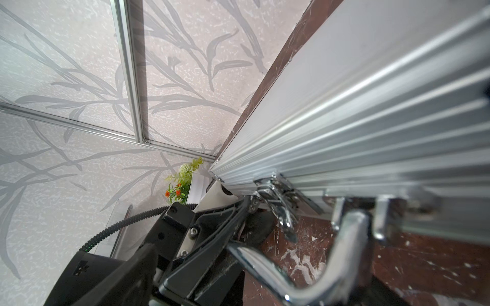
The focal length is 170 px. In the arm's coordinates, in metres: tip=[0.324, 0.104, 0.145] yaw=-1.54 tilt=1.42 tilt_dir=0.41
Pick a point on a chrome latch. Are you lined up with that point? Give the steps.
Chrome latch: pixel (276, 192)
Going straight down, the gripper lands at: (401, 271)
Offset right in the picture ≈ 0.023 m (as if seen from straight overhead; perspective puts the point's pixel left of the landing spot)
Offset up in the picture ≈ 0.025 m
Picture right, in the arm's axes = (cos(yaw), sin(yaw)) = (cos(-1.54), sin(-1.54)) = (0.031, -1.000)
Picture up, in the arm's axes = (-sin(yaw), cos(yaw)) = (1.000, 0.031)
Move = offset right · picture right + offset up · picture up = 0.023 · (0.031, -1.000) + 0.025 · (1.000, 0.031) = (0.026, -0.022) m
New position = tip + move = (0.324, 0.104) + (0.026, -0.022) = (0.350, 0.082) m
Distance to move = √(0.026² + (-0.022)²) = 0.034 m
Lined up (within 0.02 m)? 0.034 ≥ 0.02, so no
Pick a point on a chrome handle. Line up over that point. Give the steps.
Chrome handle: pixel (346, 276)
Going straight down, the gripper lands at: (401, 271)
Offset right in the picture ≈ 0.052 m (as if seen from straight overhead; perspective puts the point's pixel left of the landing spot)
Offset up in the picture ≈ -0.016 m
Picture right, in the arm's axes = (cos(yaw), sin(yaw)) = (cos(-1.54), sin(-1.54)) = (0.031, -1.000)
Picture up, in the arm's axes = (-sin(yaw), cos(yaw)) = (1.000, 0.031)
Move = offset right · picture right + offset up · picture up = 0.052 · (0.031, -1.000) + (-0.016) · (1.000, 0.031) = (-0.014, -0.052) m
New position = tip + move = (0.324, 0.104) + (-0.014, -0.052) = (0.310, 0.052) m
Distance to move = √((-0.014)² + (-0.052)²) = 0.054 m
Lined up before the move (within 0.02 m)? 0.054 ≥ 0.02, so no
